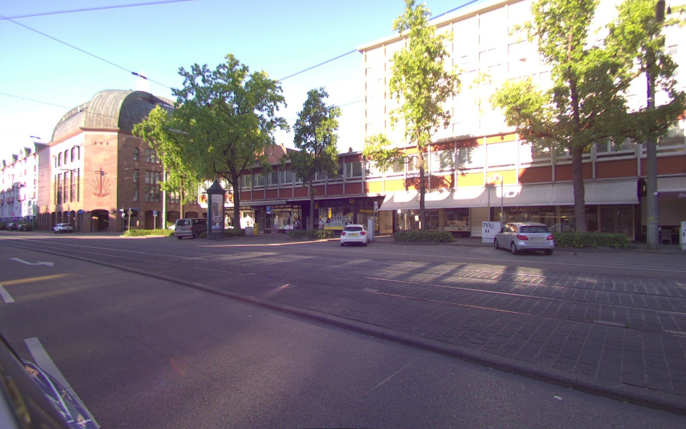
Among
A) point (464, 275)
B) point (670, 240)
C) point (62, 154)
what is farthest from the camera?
point (62, 154)

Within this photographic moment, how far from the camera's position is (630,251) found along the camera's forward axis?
692 inches

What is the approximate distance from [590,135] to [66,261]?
77.3 ft

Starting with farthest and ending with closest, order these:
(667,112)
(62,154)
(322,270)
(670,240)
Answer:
1. (62,154)
2. (670,240)
3. (667,112)
4. (322,270)

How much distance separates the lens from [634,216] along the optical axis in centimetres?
2326

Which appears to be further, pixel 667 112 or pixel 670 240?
pixel 670 240

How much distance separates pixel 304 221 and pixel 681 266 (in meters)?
34.8

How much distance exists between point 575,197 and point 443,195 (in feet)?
29.7

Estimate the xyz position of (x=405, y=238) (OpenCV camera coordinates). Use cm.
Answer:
(472, 174, 2491)

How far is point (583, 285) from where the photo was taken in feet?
24.9

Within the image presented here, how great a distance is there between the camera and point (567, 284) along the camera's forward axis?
25.2 feet

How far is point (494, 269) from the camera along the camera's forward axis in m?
10.4

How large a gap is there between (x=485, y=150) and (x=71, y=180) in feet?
218

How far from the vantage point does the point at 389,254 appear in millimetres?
18113

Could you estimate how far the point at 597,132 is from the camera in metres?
18.5

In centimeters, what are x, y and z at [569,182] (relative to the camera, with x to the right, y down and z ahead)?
(1553, -202, 2387)

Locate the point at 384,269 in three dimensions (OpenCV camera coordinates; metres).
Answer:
(1.37, 1.60, 10.50)

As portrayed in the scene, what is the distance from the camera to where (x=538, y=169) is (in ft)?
81.7

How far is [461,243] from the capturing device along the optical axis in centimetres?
2431

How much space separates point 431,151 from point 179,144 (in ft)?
80.7

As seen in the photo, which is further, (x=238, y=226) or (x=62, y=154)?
(x=62, y=154)

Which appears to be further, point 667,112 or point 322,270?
point 667,112

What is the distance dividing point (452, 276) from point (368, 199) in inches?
1068
